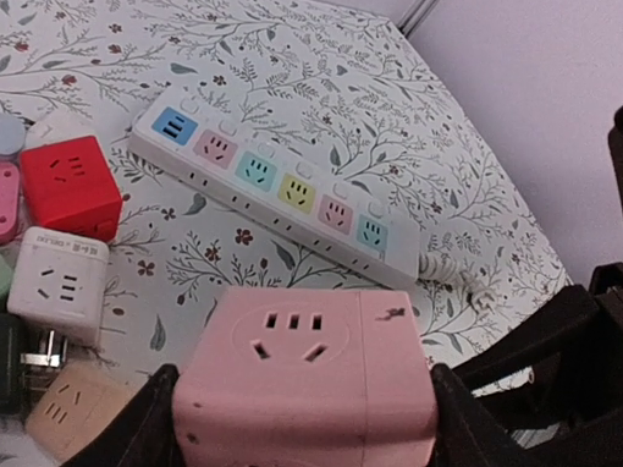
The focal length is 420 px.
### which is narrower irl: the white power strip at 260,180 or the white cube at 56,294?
the white cube

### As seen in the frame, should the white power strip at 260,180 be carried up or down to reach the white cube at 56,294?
down

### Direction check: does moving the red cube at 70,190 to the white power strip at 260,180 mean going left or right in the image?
right

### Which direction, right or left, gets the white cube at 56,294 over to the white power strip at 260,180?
right

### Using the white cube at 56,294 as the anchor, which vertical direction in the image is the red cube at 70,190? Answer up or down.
up

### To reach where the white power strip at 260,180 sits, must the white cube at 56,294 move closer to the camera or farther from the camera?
farther

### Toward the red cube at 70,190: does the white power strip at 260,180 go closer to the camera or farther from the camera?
closer

